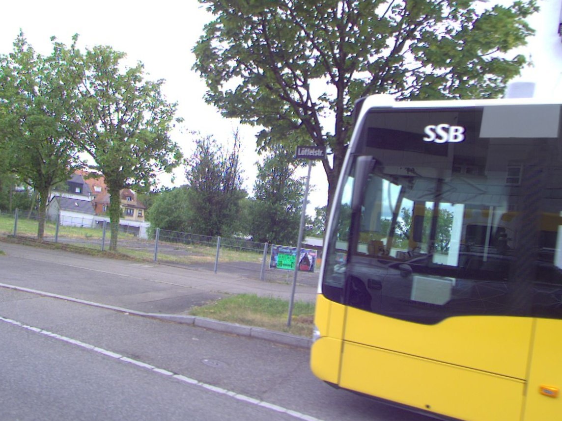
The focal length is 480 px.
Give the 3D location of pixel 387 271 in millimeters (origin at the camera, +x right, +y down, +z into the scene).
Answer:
(955, 530, 4381)

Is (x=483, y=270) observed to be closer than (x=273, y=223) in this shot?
Yes

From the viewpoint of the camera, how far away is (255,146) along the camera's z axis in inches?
364

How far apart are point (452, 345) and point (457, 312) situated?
0.88 feet

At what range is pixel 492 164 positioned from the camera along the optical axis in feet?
13.1

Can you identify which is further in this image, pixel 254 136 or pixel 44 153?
pixel 44 153

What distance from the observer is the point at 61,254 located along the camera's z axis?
54.5 ft

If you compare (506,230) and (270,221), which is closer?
(506,230)

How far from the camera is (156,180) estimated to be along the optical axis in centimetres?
1879

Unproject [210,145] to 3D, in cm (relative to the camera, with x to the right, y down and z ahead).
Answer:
(-642, -560, 4412)

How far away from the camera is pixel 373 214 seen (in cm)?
439

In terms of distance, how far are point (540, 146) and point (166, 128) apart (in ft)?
50.8

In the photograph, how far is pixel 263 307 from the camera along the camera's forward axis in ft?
30.9

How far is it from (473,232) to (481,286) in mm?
2622

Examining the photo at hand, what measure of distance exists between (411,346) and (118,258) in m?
14.3

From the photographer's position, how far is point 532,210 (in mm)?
3823

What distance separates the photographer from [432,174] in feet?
13.7

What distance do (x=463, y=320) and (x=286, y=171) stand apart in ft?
129

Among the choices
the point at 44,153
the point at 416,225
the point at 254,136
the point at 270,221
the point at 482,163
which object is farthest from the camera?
the point at 270,221

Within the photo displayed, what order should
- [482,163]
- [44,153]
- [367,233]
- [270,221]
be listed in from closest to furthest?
1. [482,163]
2. [367,233]
3. [44,153]
4. [270,221]

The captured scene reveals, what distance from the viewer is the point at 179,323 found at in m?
7.75

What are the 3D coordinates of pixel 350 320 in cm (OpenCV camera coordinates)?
(62, 96, 436)

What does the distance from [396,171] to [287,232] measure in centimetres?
3730
